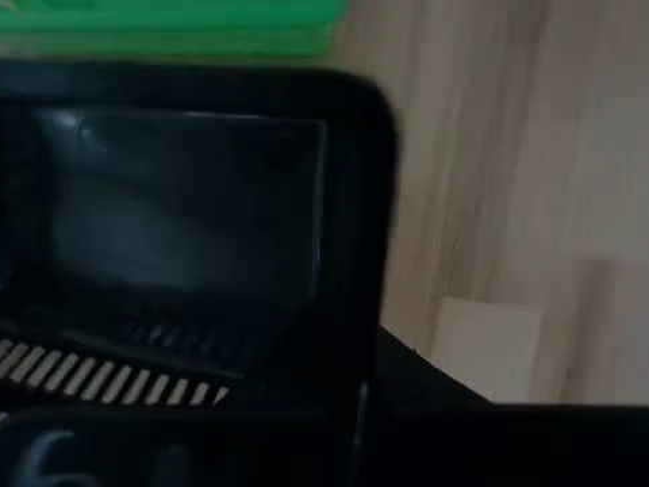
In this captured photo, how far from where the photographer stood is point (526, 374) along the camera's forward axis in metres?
0.186

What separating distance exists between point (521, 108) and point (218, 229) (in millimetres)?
128

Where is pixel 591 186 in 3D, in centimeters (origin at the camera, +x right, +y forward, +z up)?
(10.4, 17.8, 2.2)

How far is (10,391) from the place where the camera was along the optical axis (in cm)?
14.8

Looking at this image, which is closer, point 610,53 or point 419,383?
point 419,383

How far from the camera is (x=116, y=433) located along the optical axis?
34 mm

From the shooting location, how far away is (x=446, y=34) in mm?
182

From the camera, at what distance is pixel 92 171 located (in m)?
0.155

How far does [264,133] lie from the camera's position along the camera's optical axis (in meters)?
0.146

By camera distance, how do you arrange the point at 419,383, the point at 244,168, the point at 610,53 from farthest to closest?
the point at 610,53, the point at 244,168, the point at 419,383

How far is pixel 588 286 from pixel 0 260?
9.28 inches

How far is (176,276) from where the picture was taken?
160 mm

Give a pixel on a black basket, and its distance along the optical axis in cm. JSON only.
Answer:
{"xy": [183, 215], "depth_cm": 15.5}

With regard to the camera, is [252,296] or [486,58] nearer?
[252,296]

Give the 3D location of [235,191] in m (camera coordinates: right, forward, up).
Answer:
(-0.031, 0.151, 0.018)

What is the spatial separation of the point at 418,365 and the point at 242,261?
9.6cm

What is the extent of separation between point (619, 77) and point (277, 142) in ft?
0.441

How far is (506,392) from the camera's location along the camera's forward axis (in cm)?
18.7
